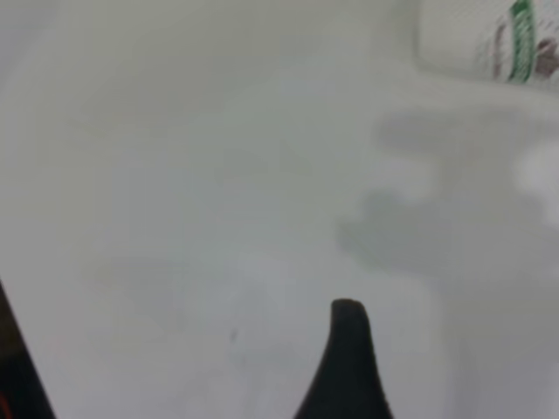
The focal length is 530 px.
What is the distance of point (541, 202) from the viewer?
367 mm

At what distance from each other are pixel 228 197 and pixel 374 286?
0.456ft

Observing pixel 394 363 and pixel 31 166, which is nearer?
pixel 394 363

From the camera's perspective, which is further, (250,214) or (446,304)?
(250,214)

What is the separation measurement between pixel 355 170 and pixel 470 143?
8.4 cm

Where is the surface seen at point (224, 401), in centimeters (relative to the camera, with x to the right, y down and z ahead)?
(-5.3, 16.0, 46.5)

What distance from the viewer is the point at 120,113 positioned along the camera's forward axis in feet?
1.542

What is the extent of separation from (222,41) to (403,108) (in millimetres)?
156

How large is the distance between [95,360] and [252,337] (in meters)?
0.164

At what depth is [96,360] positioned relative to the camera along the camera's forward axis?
19.90 inches

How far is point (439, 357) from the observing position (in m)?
0.400

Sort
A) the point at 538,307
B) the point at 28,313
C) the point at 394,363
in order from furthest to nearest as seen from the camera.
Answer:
1. the point at 28,313
2. the point at 394,363
3. the point at 538,307

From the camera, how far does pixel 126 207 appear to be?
1.566 feet

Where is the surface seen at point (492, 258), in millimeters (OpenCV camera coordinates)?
(146, 30, 381)

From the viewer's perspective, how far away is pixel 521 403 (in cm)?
38.4

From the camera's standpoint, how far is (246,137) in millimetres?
433

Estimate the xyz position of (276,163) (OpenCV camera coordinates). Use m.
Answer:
(-0.007, -0.042, 0.427)

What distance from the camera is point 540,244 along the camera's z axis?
1.214 feet

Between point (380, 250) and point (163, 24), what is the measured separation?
10.11 inches

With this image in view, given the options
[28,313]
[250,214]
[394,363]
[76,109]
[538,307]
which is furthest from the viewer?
[28,313]

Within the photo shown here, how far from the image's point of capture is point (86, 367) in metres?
0.510

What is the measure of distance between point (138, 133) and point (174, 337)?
182 mm

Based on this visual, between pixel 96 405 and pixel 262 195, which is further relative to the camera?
pixel 96 405
